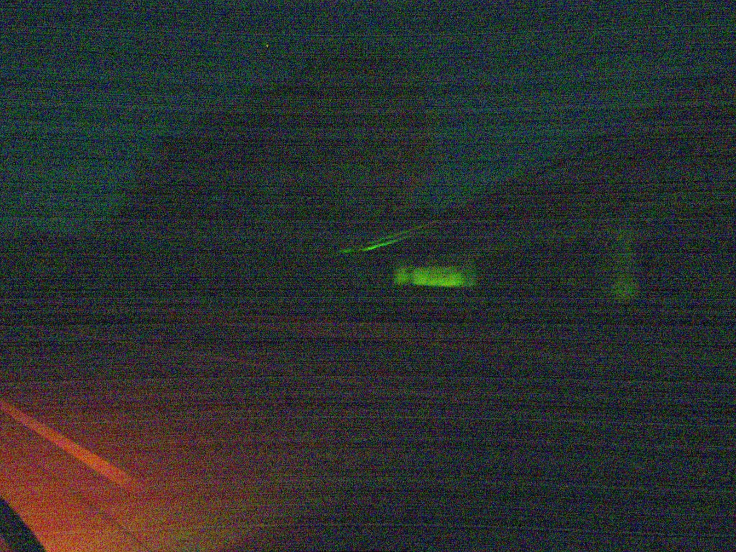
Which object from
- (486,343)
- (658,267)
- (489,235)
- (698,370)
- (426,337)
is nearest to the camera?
(698,370)

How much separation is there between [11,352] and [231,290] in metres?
31.3

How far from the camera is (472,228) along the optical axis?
2936cm

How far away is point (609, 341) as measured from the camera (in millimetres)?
5440

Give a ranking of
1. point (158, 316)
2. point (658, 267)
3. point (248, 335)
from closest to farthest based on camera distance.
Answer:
point (248, 335) → point (158, 316) → point (658, 267)

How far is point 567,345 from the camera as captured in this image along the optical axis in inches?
228

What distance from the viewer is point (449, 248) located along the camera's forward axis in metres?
33.3

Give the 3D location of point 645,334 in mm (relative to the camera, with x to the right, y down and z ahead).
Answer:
(3141, 649, 5285)

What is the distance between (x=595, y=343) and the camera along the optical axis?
5559 millimetres

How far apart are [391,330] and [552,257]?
42.5 m

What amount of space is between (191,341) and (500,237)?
21378 mm

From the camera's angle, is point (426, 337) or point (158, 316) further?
point (158, 316)

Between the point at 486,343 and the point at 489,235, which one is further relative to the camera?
the point at 489,235

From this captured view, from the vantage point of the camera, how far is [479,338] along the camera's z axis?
6.47 metres

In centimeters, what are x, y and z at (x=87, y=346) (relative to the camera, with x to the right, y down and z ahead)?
(-640, 156, 1033)

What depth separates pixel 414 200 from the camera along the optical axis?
106 feet

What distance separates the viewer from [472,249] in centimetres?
3232

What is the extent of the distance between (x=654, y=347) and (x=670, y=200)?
16.4m

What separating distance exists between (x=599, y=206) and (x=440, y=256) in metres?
17.9

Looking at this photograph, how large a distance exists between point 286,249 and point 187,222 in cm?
4150

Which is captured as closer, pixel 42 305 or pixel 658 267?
pixel 42 305

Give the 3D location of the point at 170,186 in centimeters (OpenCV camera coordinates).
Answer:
(-1610, -709, 3697)

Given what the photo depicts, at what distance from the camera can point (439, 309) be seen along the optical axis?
273 inches
